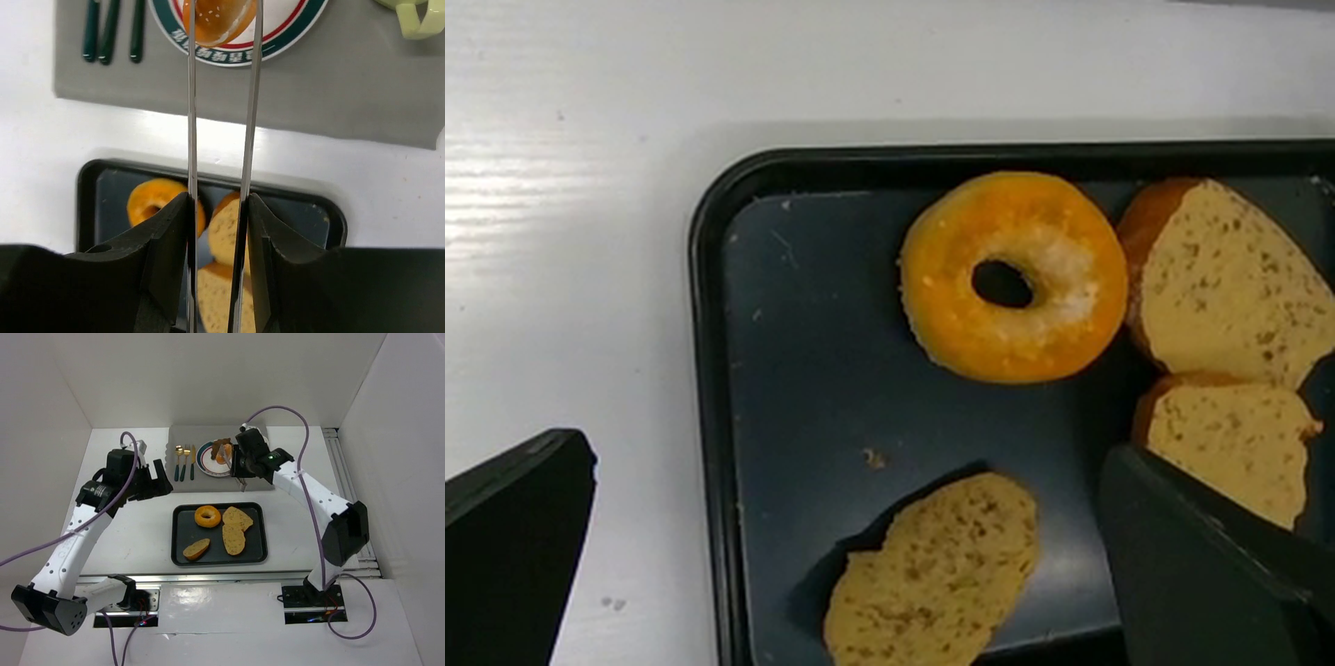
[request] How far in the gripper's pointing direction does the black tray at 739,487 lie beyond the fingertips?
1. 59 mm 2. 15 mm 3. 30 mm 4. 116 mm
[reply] 4
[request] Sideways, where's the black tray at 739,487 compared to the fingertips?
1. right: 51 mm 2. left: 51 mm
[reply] 2
